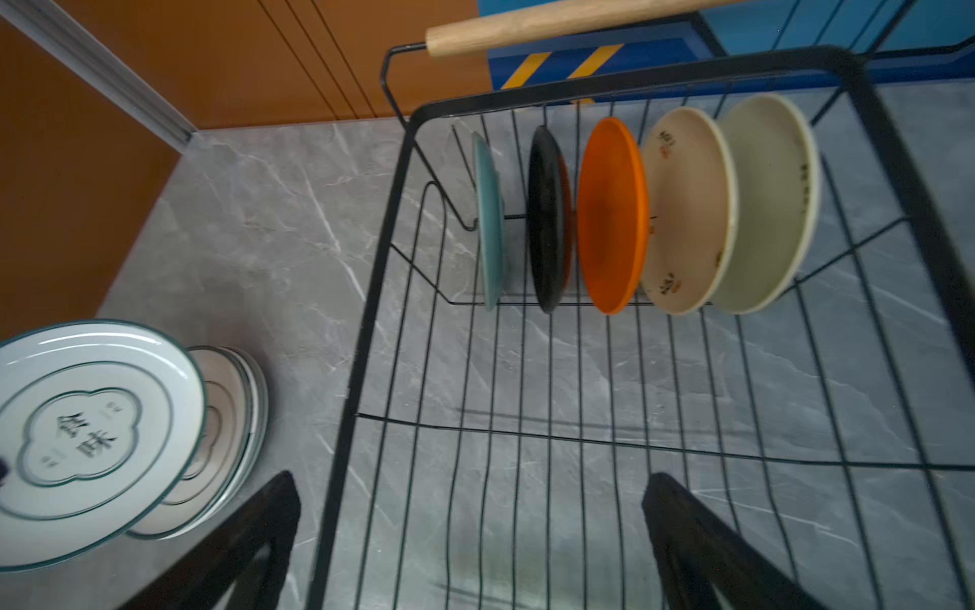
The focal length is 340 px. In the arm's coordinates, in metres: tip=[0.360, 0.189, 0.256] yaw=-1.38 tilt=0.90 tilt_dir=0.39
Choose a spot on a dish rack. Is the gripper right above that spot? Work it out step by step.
Dish rack: pixel (512, 416)
Going straight down, the gripper lands at: (538, 465)
Error right in the image ≈ -0.022 m
Error up in the image ≈ 0.041 m
Image right, in the arm's axes = (cos(yaw), sin(yaw)) = (cos(-1.38), sin(-1.38)) = (0.190, -0.982)
Image up, in the arm's axes = (-sin(yaw), cos(yaw)) = (0.982, 0.190)
Move = error right × image right + error up × image up = -0.022 × (0.190, -0.982) + 0.041 × (0.982, 0.190) = (0.036, 0.029) m
New position = tip + move = (0.360, 0.189) + (0.036, 0.029) = (0.396, 0.218) m
Length of the move = √(0.036² + 0.029²) = 0.046 m
Lined up (within 0.02 m)? 0.046 ≥ 0.02, so no
